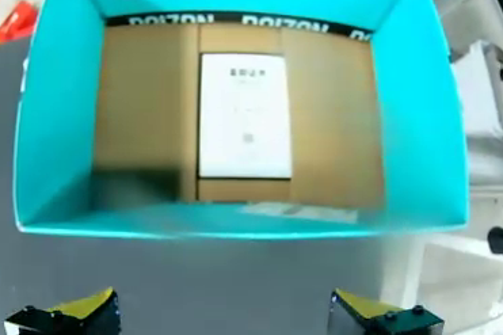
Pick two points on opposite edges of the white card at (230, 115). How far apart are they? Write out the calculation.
Real size ≈ 11.2 cm
Edge pixels: (199, 115), (289, 115)
Apparent size = 289 - 199 = 90 px
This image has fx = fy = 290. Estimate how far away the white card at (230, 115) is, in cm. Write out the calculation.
Distance = focal length * real size / apparent size = 290 * 11.2 / 90 = 36.1 cm
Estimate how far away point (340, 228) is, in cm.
20.3
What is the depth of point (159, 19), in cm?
32.6
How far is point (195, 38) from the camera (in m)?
0.343
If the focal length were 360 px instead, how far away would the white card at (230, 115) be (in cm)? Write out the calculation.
Distance = focal length * real size / apparent size = 360 * 11.2 / 90 = 44.8 cm
